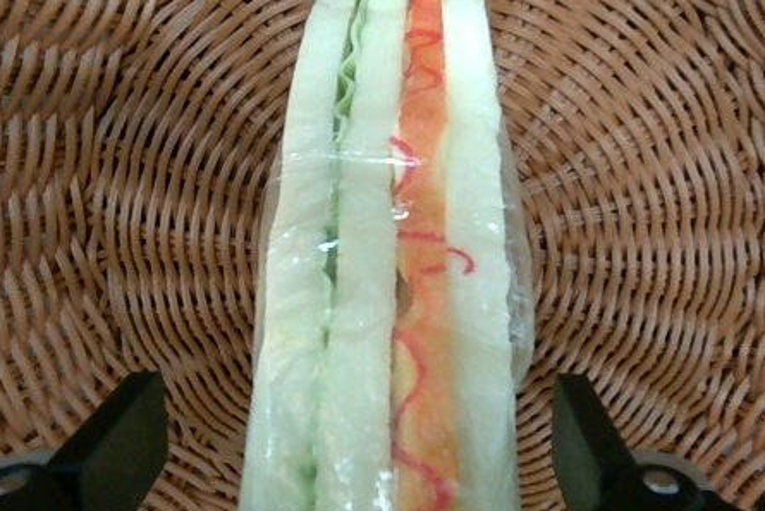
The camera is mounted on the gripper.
From the end effector's own viewpoint, up or down to point at the basket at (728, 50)? -> up
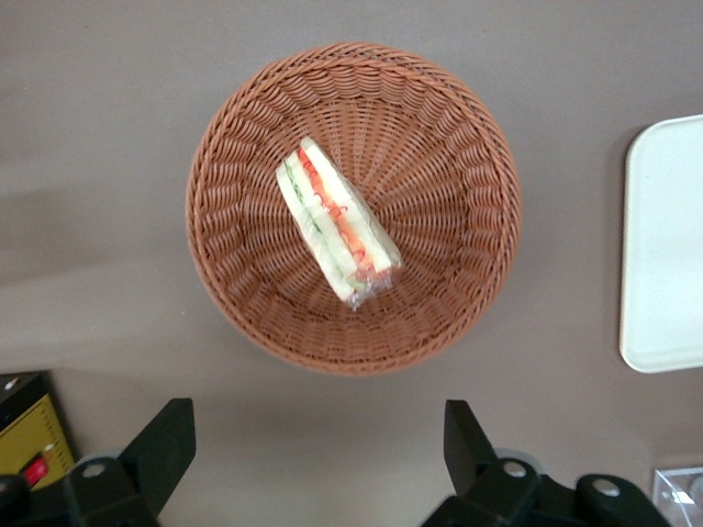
From the end effector's own viewpoint, up or down to point at the basket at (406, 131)? -> up
